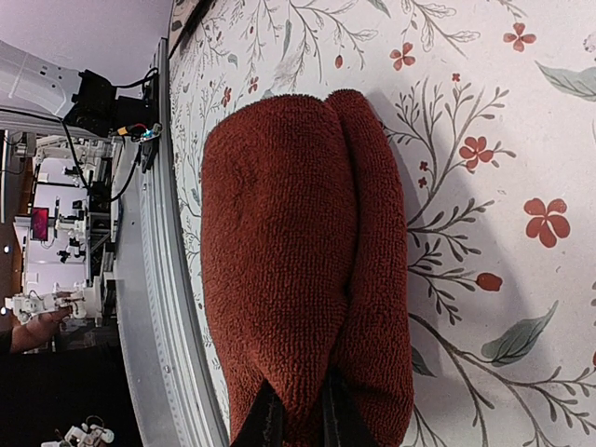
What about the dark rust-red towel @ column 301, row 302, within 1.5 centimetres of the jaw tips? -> No.
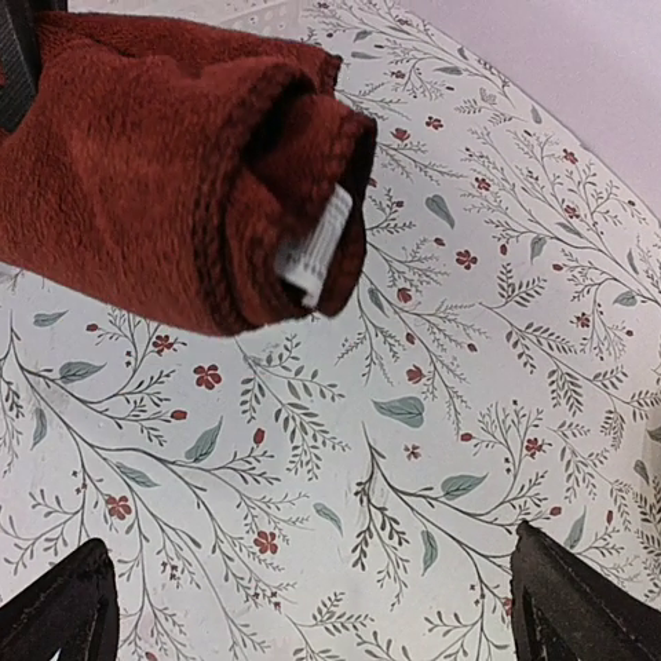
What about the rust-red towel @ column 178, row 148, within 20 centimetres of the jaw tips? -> Yes.
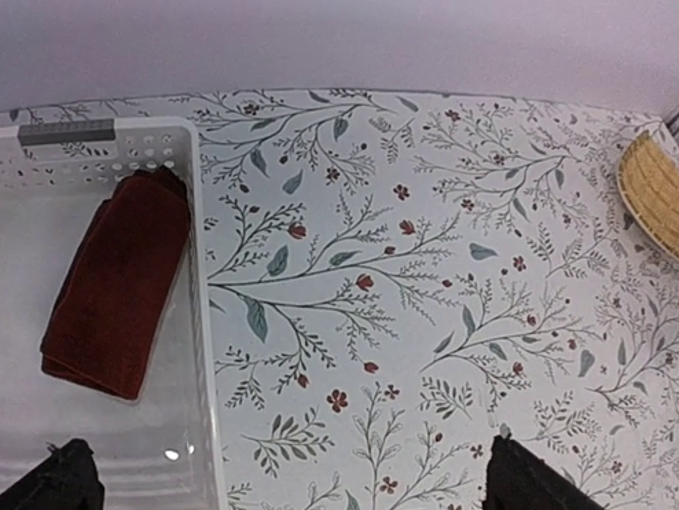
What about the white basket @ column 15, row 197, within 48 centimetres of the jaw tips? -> Yes.
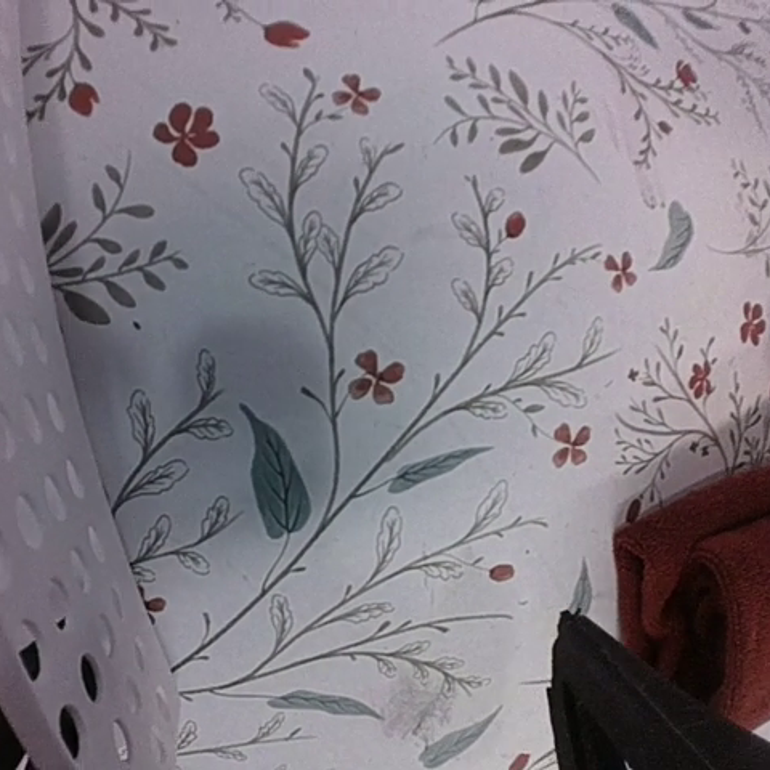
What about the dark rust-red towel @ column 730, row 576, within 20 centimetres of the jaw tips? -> Yes.
